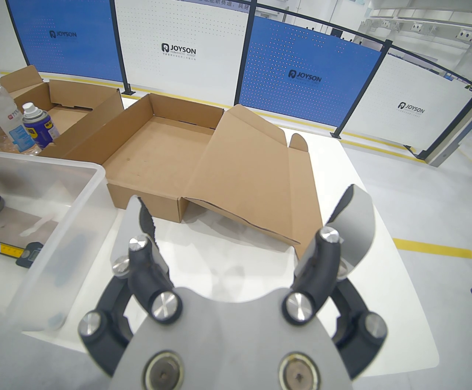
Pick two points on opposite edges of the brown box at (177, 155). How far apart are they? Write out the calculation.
Real span ≈ 48.3 cm
Edge pixels: (93, 132), (316, 194)
Span in pixels = √((316 − 93)² + (194 − 132)²) = 231 px
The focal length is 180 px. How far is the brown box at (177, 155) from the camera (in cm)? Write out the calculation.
Depth = focal length × real span / span in pixels = 180 × 48.3 / 231 = 37.6 cm
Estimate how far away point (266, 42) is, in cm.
185.7
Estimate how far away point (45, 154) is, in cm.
28.1
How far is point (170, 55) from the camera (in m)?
2.05
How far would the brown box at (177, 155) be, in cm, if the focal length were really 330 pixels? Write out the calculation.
Depth = focal length × real span / span in pixels = 330 × 48.3 / 231 = 69.0 cm
